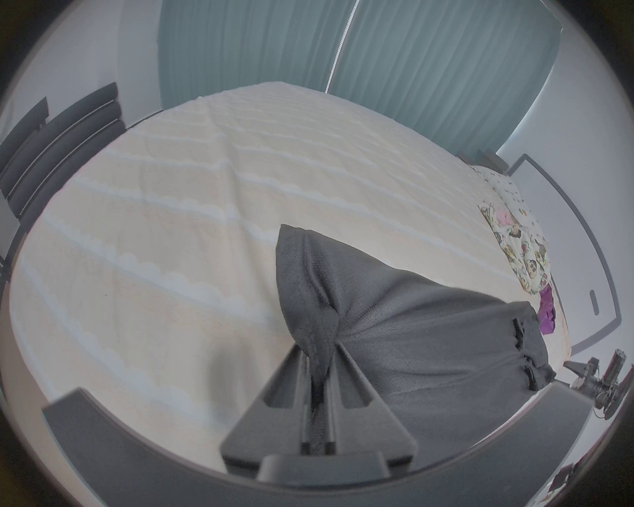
does point (340, 98) sit further than 70 inches away from the lens
Return JSON. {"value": false}
Which of point (403, 184) and point (432, 275) is the camera farther from? Return JSON. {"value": "point (403, 184)"}
Do you think point (281, 152) or point (251, 170) is closer to the camera? Return JSON. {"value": "point (251, 170)"}
If you stretched a string from point (340, 98) straight to point (366, 154), how long would it be? I need it in inches. Return JSON. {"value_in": 33.9}
Who's farther from the camera here, point (366, 154) or point (175, 313)? Return JSON. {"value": "point (366, 154)"}
